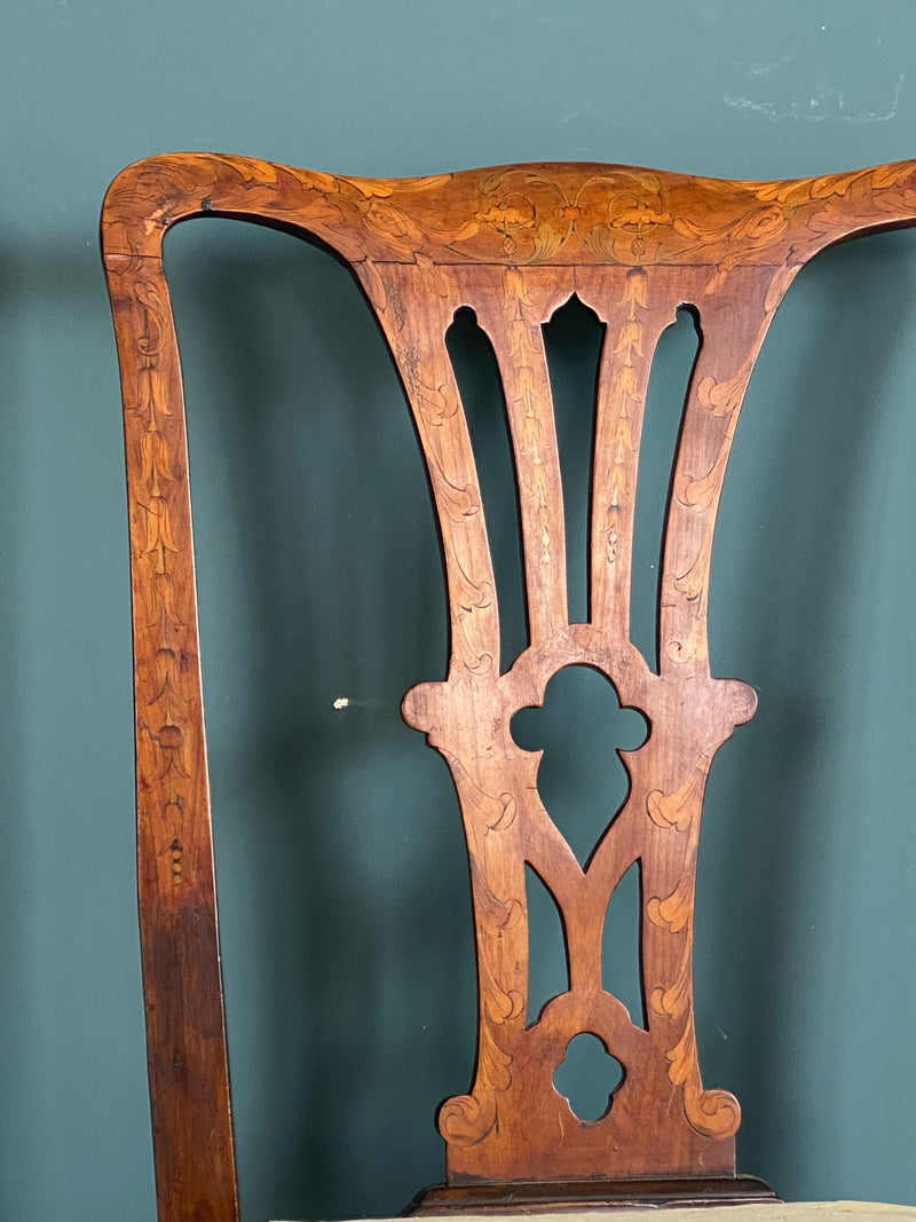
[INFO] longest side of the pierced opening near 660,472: 7 inches
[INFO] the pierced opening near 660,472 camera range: 39 inches
